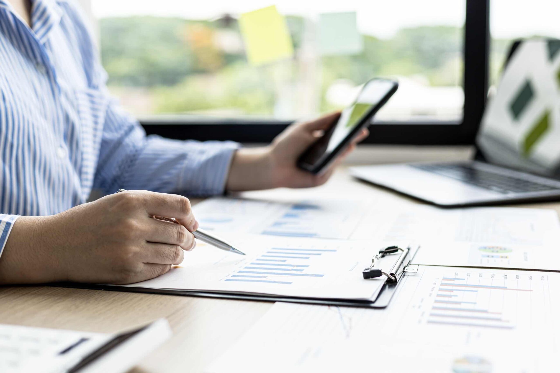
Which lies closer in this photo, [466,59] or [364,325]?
[364,325]

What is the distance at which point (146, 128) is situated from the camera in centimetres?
150

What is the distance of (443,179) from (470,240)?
371 millimetres

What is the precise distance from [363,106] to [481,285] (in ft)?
1.47

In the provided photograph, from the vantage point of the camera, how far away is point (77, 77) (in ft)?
3.23

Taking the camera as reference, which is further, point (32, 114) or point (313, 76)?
point (313, 76)

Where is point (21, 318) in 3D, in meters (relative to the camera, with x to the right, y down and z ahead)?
(-0.22, 0.11, 0.47)

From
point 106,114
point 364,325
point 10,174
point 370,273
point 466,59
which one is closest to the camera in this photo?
point 364,325

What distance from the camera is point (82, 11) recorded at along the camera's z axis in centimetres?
144

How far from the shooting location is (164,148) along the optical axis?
1062mm

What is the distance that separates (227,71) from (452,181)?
68 centimetres

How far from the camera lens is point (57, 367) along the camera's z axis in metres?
0.34

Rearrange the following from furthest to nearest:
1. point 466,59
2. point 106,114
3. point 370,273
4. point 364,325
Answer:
1. point 466,59
2. point 106,114
3. point 370,273
4. point 364,325

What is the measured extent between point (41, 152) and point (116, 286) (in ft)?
1.10

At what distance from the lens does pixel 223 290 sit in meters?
0.52

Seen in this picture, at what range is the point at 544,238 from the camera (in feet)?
2.23

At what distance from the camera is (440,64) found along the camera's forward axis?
135cm

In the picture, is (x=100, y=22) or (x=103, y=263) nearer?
(x=103, y=263)

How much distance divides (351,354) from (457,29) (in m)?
1.11

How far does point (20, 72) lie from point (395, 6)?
2.87 feet

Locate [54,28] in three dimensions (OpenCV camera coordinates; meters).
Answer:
(-0.37, -0.26, 0.93)

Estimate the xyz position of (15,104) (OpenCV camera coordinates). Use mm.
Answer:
(-360, -111, 764)

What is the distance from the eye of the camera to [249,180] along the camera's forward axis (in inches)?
39.4
